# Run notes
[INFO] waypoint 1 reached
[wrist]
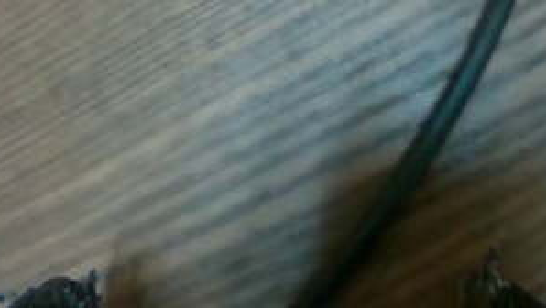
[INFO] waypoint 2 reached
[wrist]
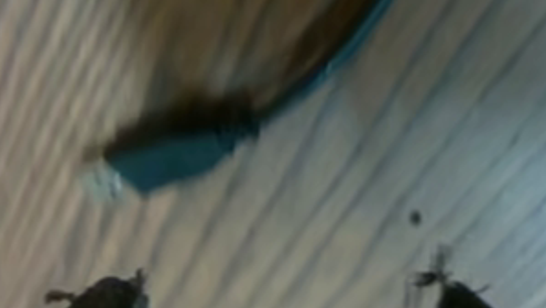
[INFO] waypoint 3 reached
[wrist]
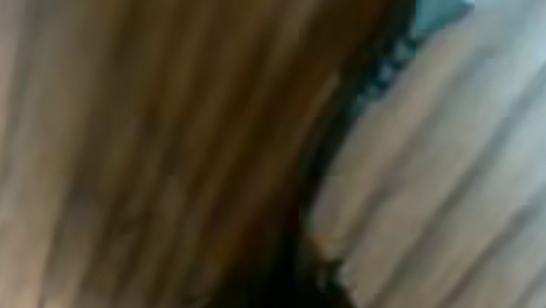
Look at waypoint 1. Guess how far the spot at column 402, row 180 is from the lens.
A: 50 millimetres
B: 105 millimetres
B: 105 millimetres
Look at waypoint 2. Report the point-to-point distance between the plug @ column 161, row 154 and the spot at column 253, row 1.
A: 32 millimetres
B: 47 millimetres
B: 47 millimetres
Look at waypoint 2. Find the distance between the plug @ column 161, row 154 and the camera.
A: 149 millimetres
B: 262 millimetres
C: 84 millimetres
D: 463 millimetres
A: 149 millimetres
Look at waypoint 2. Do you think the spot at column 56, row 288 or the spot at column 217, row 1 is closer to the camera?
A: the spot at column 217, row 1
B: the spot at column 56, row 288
A: the spot at column 217, row 1
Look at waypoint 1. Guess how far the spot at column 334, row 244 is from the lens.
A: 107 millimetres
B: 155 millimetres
A: 107 millimetres
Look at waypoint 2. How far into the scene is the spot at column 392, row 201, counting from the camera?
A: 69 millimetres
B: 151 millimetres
B: 151 millimetres
